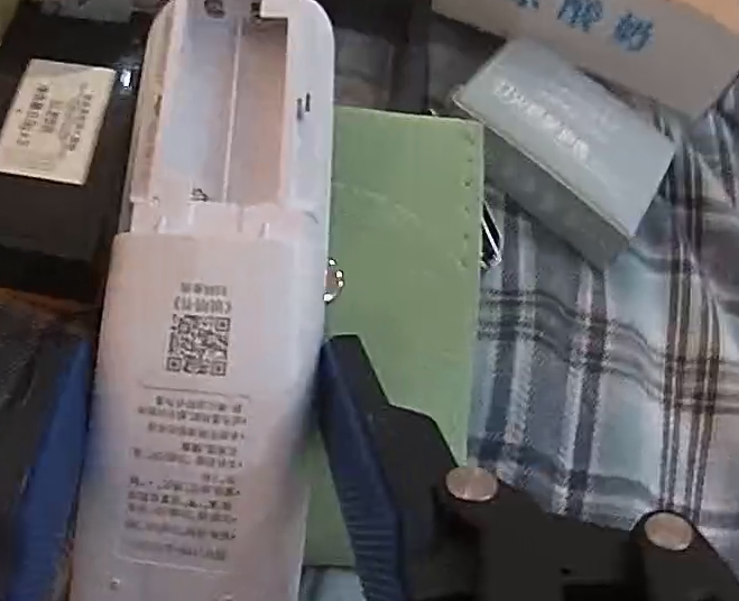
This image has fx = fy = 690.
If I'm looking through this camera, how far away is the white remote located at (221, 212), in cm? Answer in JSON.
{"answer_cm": 11.4}

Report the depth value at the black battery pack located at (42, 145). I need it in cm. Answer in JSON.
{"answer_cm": 12.1}

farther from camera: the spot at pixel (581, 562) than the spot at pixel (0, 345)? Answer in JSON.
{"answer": false}

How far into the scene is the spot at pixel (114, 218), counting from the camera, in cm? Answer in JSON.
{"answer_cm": 12.0}

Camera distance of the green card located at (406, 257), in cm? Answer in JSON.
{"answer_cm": 14.2}

